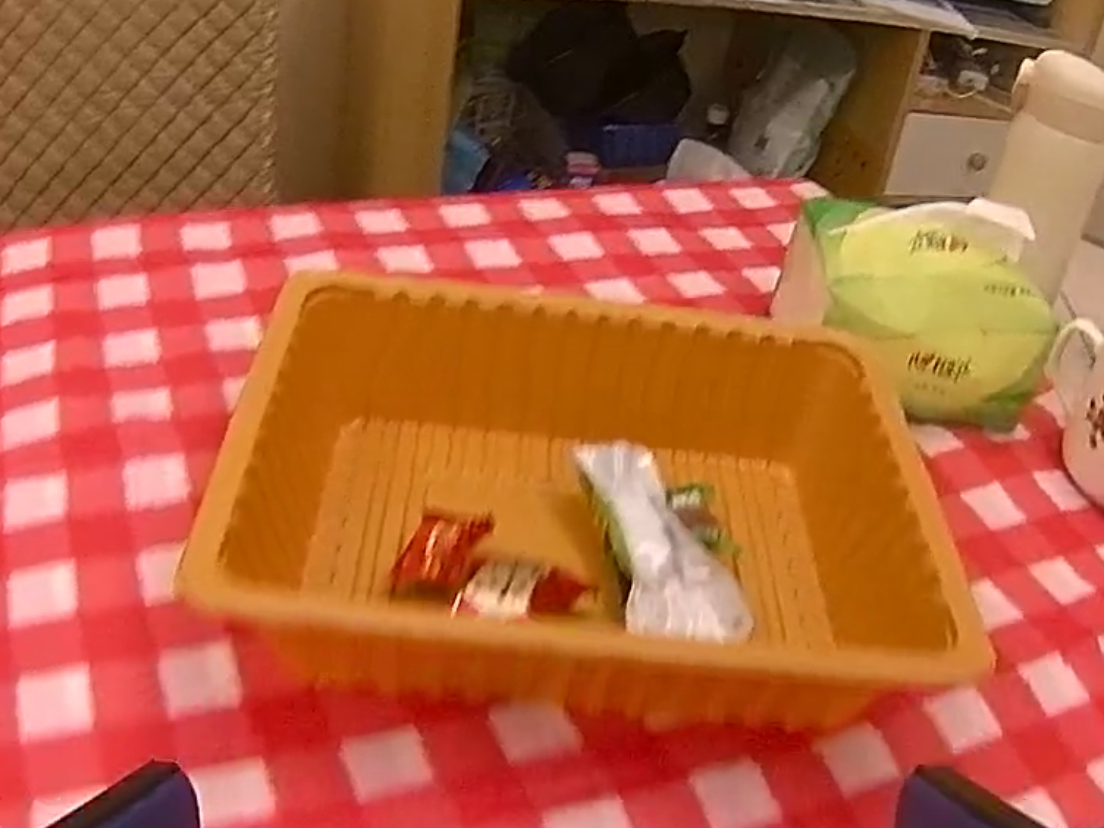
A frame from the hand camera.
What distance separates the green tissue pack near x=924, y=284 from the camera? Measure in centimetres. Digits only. 53.0
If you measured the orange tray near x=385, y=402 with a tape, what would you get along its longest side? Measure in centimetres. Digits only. 27.3
